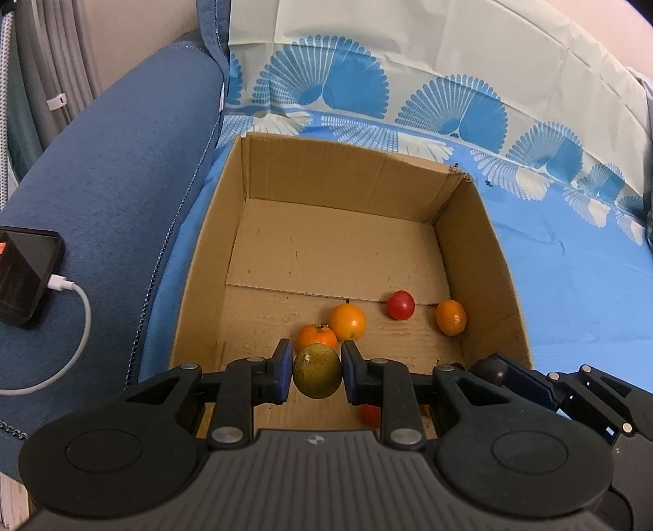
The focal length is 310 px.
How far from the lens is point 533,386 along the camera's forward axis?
0.136m

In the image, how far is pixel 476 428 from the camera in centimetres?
5.8

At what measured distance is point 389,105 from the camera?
53.0cm

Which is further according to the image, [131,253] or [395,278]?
[395,278]

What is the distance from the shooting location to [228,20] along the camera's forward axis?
38.9 cm

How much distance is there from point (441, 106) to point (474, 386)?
61.7 centimetres

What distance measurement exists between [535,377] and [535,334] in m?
0.310

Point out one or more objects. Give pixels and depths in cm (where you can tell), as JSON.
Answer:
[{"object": "phone", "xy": [25, 278]}, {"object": "cardboard box", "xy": [212, 245], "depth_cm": 25.9}, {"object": "sheet", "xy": [592, 294]}]

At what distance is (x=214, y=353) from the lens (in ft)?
0.888

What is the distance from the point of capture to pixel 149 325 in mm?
286

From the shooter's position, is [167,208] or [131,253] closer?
[131,253]

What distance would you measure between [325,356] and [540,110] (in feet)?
2.478

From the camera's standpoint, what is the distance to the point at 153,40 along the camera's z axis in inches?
20.98

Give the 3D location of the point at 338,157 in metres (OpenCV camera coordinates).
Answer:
(0.022, -0.133, 0.330)

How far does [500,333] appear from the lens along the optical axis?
253 millimetres

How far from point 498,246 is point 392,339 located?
151mm

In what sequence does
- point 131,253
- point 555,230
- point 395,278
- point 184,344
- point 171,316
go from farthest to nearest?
point 555,230
point 395,278
point 171,316
point 131,253
point 184,344

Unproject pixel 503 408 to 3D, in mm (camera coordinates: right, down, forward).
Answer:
(48, 36, 63)
